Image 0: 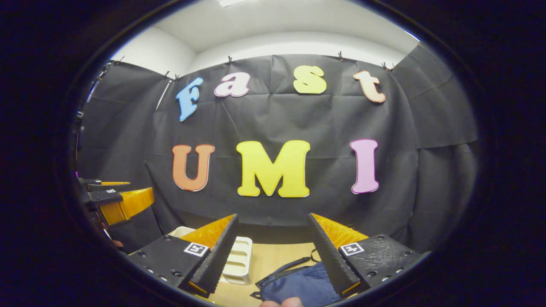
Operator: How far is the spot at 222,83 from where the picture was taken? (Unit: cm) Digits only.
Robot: 68.8
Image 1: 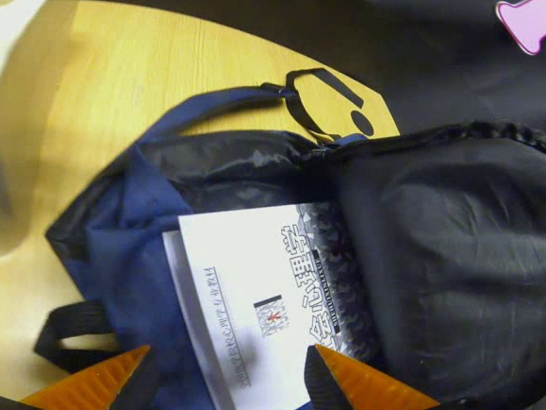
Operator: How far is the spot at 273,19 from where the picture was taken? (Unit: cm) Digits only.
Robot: 37.1
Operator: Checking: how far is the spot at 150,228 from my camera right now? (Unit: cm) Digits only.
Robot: 17.1
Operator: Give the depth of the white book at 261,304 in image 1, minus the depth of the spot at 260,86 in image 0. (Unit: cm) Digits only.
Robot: -48.4
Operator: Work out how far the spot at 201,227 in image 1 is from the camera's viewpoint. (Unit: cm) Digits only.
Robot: 17.3
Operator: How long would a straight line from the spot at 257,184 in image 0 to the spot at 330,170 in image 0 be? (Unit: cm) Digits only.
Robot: 35.1
